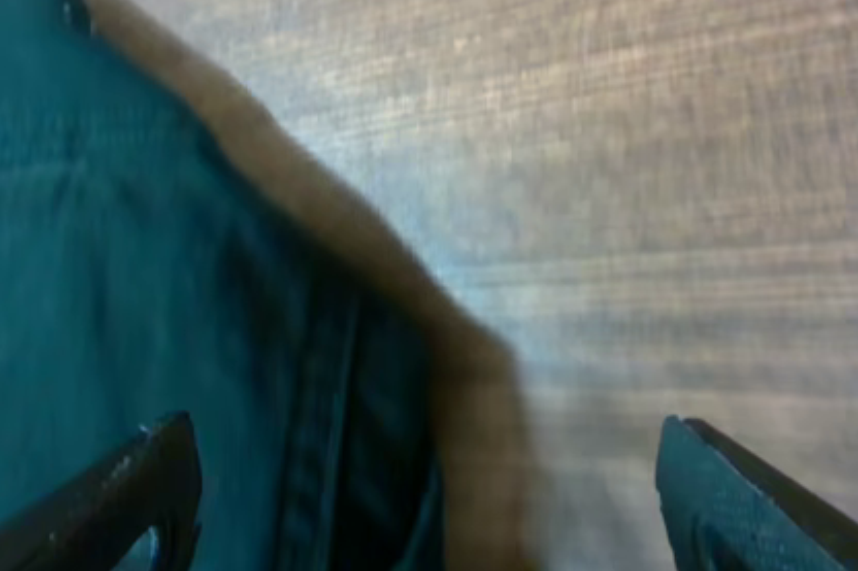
In camera coordinates, the deep blue garment @ <58, 285> has a depth of 150mm.
To grasp the deep blue garment @ <58, 285>, the jaws have to slide left.
